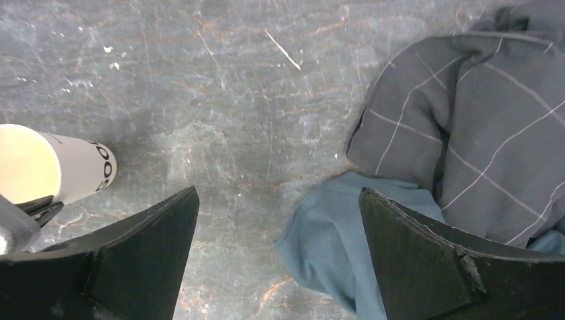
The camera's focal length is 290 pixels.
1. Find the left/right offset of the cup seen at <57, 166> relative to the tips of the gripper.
Left by 19.2 cm.
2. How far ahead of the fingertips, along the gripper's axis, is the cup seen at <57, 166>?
7.1 cm.
